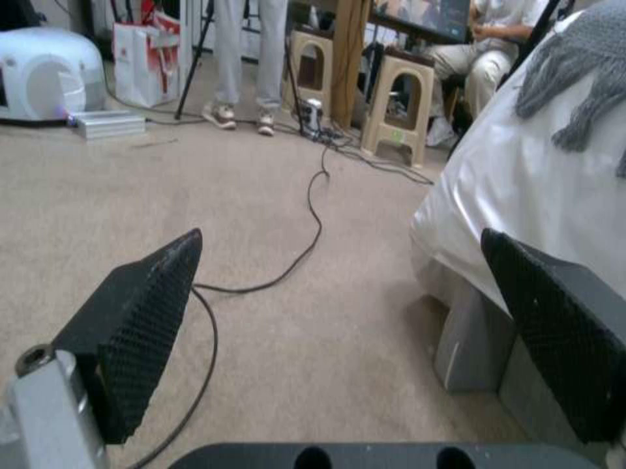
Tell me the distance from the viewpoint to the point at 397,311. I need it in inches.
30.7 in
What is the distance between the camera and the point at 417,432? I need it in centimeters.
54.0 cm
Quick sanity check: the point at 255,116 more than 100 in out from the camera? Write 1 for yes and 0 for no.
0
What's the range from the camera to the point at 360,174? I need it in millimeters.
1470 mm
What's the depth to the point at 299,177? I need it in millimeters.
1301 mm
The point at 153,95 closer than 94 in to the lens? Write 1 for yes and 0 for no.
1
